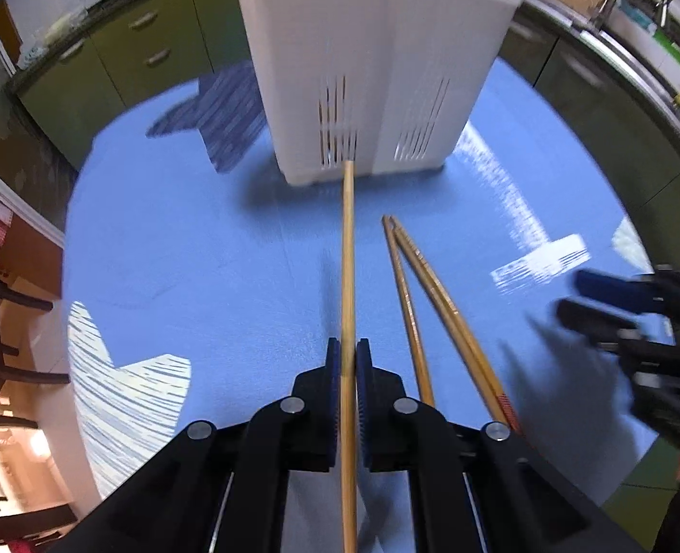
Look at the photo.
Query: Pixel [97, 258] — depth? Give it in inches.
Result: 7.9 inches
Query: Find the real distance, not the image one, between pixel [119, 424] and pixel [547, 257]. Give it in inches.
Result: 14.3 inches
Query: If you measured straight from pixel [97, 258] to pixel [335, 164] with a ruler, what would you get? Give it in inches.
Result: 8.9 inches
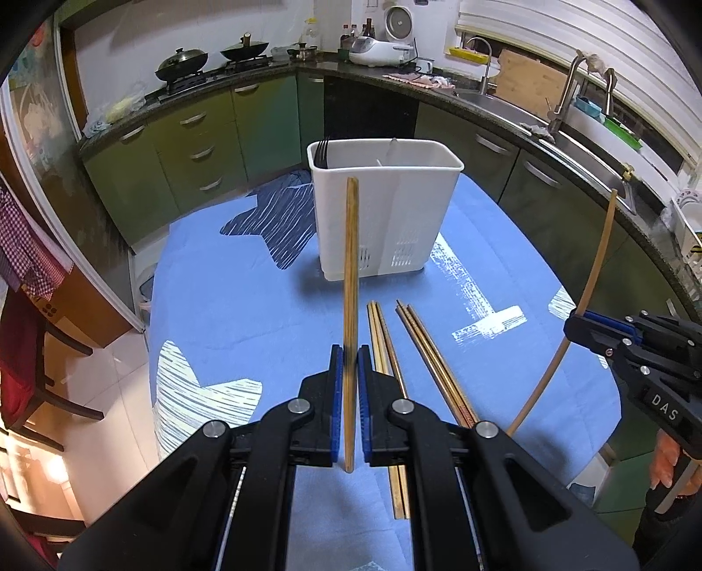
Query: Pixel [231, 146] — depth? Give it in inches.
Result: 51.4 inches
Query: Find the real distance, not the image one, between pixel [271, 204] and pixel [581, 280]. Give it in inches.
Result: 34.7 inches
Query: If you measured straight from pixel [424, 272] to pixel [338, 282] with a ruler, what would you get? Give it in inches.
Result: 4.6 inches
